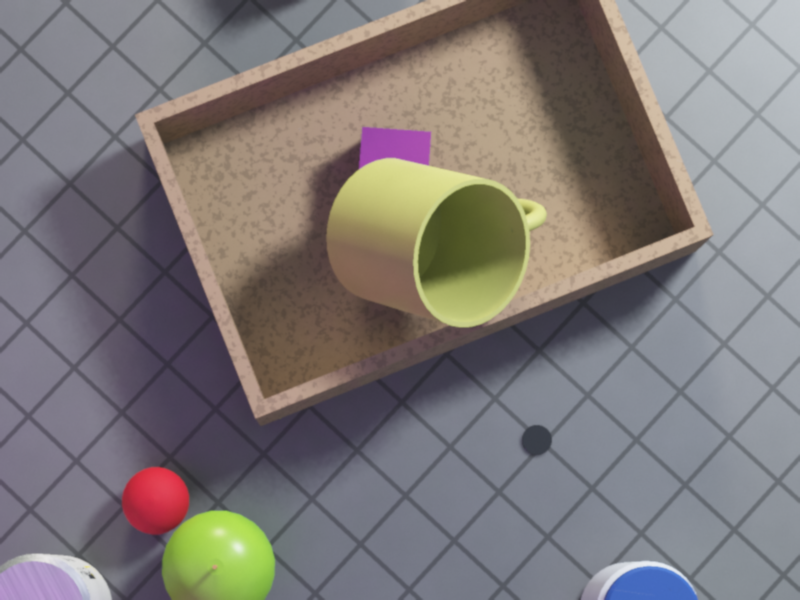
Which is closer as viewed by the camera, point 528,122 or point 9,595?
point 9,595

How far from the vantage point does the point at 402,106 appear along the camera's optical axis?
1520 millimetres

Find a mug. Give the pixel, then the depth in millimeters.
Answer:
[453, 246], 1465 millimeters

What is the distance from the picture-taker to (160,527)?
57.33 inches

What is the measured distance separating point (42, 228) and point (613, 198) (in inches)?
14.40

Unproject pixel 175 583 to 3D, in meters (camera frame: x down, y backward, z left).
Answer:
(0.172, -1.432, 0.136)

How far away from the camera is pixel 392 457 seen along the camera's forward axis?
4.909ft

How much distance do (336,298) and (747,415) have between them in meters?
0.27

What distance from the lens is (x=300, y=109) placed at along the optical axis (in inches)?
59.77

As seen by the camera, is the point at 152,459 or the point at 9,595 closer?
the point at 9,595

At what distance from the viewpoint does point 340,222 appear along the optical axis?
1416 mm

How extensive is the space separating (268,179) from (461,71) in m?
0.14

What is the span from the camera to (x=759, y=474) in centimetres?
149.9

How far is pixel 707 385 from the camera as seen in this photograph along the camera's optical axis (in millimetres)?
1505

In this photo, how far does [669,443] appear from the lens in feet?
4.92

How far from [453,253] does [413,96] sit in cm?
11.9

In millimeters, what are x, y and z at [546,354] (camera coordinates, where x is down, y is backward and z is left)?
(35, -1506, -93)
